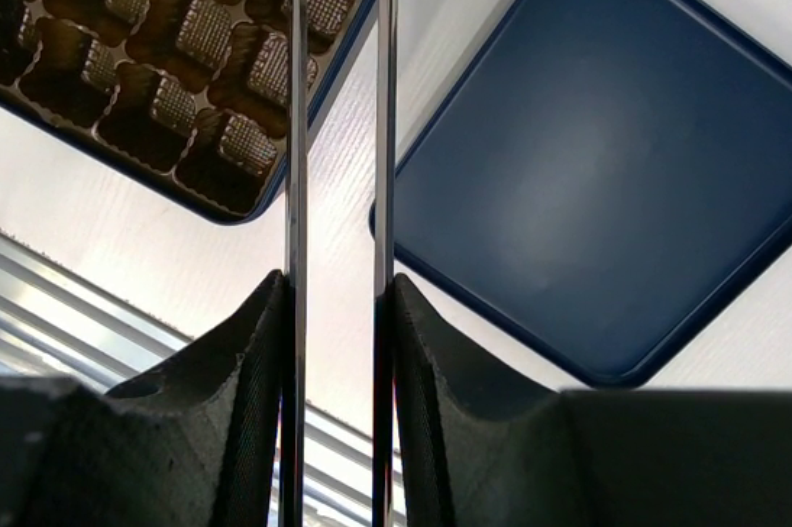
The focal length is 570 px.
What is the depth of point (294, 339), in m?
0.135
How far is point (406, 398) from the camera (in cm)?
9.8
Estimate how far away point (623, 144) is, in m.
0.284
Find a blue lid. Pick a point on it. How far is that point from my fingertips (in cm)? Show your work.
Where the fingertips would meet: pixel (339, 288), depth ≈ 14.9 cm
Blue lid: pixel (605, 177), depth ≈ 29.1 cm
Ahead = object depth − fingertip depth = 29.1 − 14.9 = 14.2 cm
Right of the fingertips ≈ 13.5 cm
Down from the fingertips ≈ -4.0 cm
Total distance = √(ahead² + right² + down²) = √(14.2² + 13.5² + (-4.0)²) = 20.0 cm
